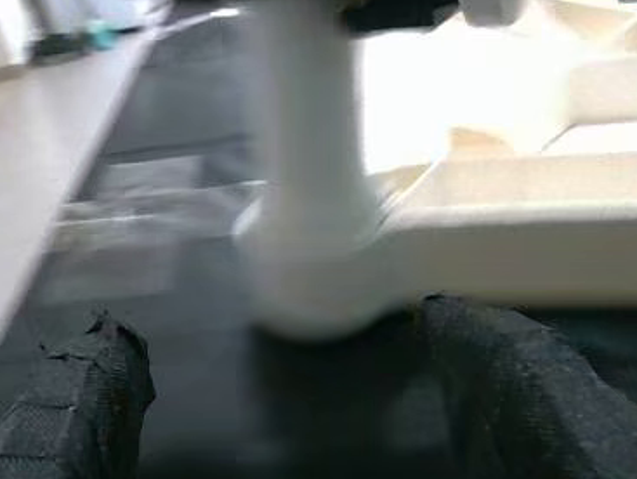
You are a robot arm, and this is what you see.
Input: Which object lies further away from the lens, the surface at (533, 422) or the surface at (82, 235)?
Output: The surface at (82, 235).
